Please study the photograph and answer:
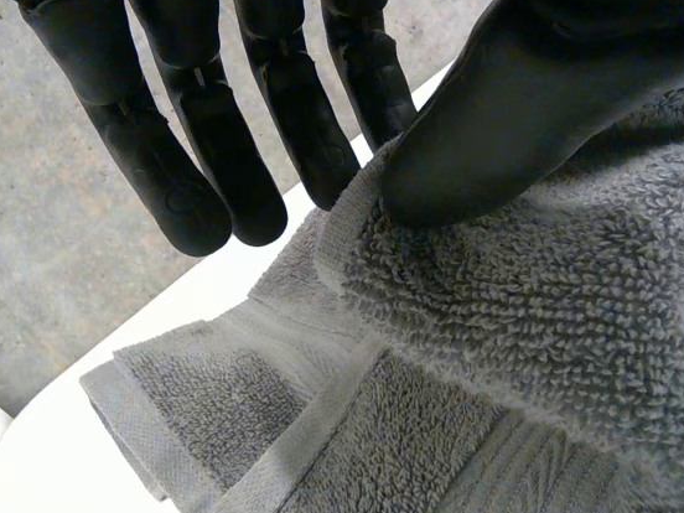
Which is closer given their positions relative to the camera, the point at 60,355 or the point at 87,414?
the point at 87,414

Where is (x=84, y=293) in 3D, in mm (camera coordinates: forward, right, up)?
(632, -338, -48)

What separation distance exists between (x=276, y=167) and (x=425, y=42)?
0.304 meters

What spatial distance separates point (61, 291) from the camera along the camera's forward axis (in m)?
0.621

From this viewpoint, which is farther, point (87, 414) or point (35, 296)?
point (35, 296)

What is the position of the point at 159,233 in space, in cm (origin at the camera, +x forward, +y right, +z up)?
(65.2, -24.7, 3.1)

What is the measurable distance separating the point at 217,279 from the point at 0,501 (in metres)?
0.292

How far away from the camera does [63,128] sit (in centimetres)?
59.0

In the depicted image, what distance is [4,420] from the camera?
23.25 inches

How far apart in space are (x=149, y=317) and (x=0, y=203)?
0.740 ft

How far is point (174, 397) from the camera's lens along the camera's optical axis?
0.222m

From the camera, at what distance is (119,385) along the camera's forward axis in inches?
8.85

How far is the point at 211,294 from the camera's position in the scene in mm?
565

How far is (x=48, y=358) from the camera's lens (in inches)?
24.79

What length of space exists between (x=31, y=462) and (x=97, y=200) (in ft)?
1.041

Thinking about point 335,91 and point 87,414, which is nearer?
point 87,414

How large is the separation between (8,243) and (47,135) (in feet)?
0.468

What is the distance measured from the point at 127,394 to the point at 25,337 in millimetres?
502

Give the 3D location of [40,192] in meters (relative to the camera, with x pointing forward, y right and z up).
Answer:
(0.593, -0.375, 0.080)

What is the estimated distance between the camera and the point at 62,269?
2.025ft

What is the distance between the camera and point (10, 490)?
420 mm
